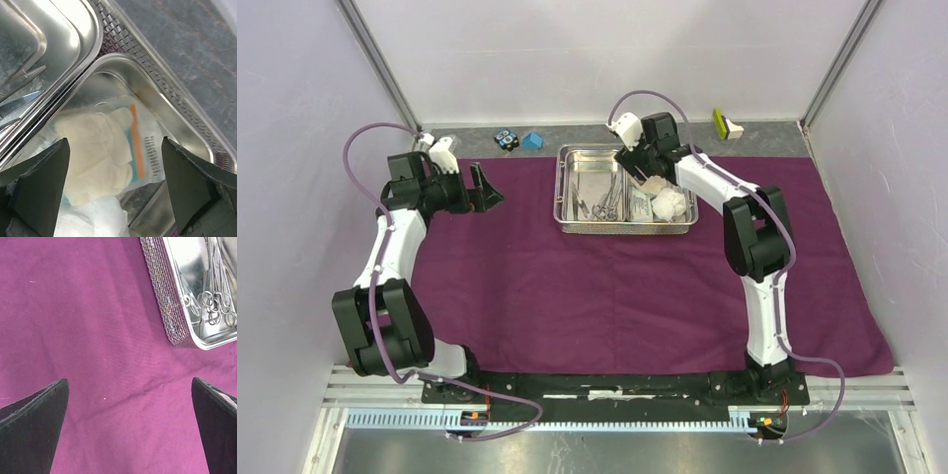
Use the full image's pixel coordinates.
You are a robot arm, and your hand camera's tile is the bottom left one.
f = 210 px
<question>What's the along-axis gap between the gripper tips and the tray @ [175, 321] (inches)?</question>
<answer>6.0</answer>
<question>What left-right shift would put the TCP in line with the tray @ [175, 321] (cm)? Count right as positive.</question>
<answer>+6.6</answer>
